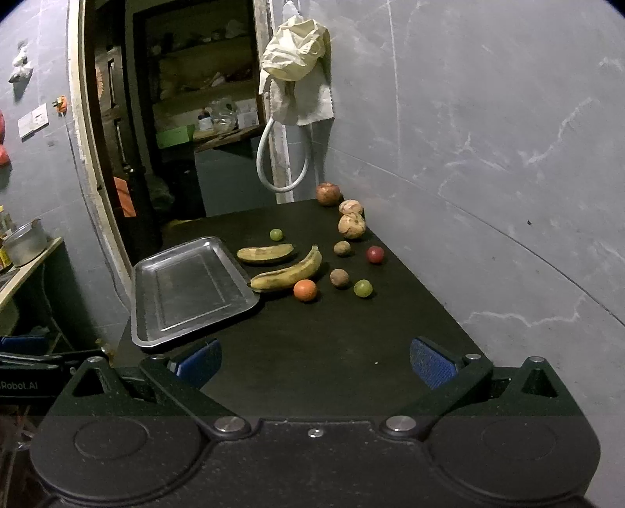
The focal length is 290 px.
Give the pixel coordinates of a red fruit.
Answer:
(375, 254)

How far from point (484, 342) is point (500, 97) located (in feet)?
0.91

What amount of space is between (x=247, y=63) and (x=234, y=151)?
1102 millimetres

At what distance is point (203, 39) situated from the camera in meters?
1.55

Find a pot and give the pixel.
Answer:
[25,244]

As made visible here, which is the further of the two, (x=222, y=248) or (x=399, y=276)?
(x=222, y=248)

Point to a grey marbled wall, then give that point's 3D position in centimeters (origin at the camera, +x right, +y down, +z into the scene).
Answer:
(488, 176), at (17.9, -9.8, 25.5)

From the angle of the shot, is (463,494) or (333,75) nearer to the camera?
(463,494)

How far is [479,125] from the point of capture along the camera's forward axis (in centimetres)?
24.4

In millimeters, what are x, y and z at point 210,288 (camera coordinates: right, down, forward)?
(-177, 31, 470)

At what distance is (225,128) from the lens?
1941mm

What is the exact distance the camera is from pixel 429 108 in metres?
0.32

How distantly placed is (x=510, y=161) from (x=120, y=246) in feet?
4.12

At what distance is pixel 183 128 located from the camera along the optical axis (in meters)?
1.77

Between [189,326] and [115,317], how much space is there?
1027 millimetres

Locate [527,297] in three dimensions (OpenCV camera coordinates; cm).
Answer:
(20.7, 2.6, 23.2)

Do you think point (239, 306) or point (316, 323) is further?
point (239, 306)

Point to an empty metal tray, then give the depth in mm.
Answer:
(188, 289), 474 mm

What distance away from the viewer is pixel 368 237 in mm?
581

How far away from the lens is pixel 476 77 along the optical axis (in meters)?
0.22

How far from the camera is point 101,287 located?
3.328ft

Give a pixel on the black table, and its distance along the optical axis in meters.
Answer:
(332,344), 0.348 meters
